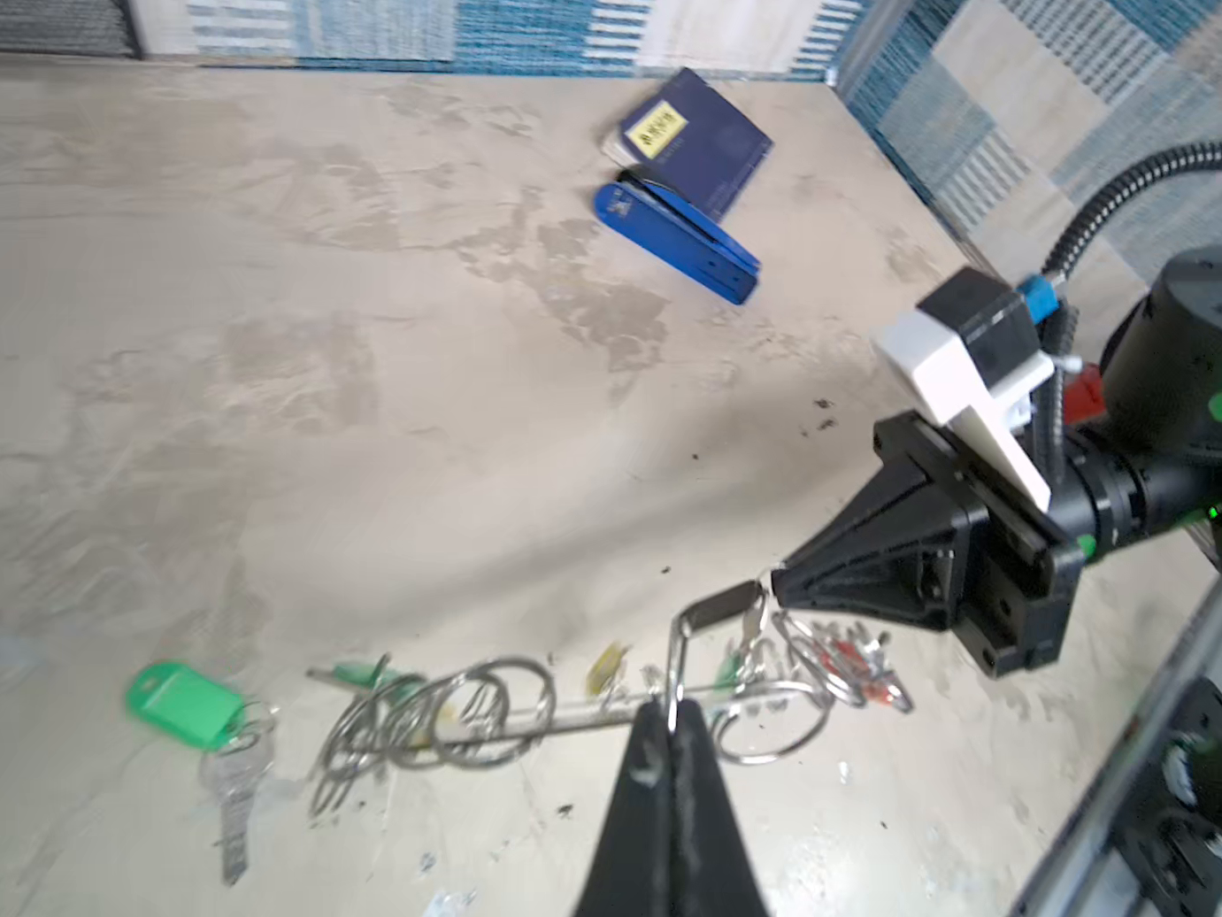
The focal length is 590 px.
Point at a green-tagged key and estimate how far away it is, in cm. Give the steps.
Location: (195, 707)
Endpoints: (136, 677), (236, 731)
Size in pixels = √((236 − 136)² + (731 − 677)²) = 114 px
Actual size ≈ 4.8 cm
Depth = focal length × actual size / size in pixels = 590 × 4.8 / 114 = 24.8 cm
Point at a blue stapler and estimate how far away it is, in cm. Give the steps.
Location: (642, 210)
Endpoints: (605, 185), (757, 281)
Size in pixels = √((757 − 605)² + (281 − 185)²) = 180 px
Actual size ≈ 14.9 cm
Depth = focal length × actual size / size in pixels = 590 × 14.9 / 180 = 48.8 cm
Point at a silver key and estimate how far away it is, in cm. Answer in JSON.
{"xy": [235, 766], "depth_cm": 25.7}
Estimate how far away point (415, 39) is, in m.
0.535
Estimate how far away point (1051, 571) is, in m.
0.217
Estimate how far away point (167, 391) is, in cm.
32.2
